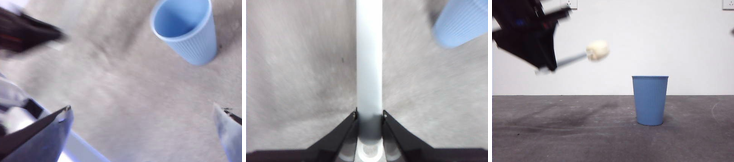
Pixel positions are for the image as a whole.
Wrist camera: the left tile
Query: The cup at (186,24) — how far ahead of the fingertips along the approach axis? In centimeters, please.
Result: approximately 23.0 cm
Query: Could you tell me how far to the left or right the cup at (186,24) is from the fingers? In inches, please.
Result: 2.8 in right
